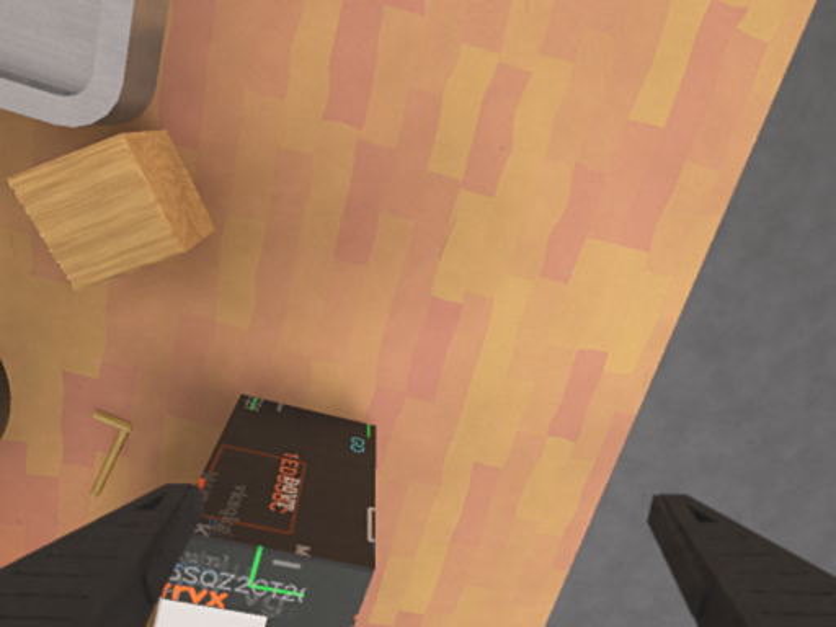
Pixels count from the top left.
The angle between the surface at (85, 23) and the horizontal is 0 deg.
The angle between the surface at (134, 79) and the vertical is 0 deg.
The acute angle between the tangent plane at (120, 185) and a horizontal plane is 0 deg.
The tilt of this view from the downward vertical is 20 deg.
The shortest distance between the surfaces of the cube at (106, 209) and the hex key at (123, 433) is 5.5 cm.
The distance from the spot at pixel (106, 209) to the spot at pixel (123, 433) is 9.2 cm.
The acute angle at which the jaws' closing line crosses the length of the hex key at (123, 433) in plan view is 60 deg.
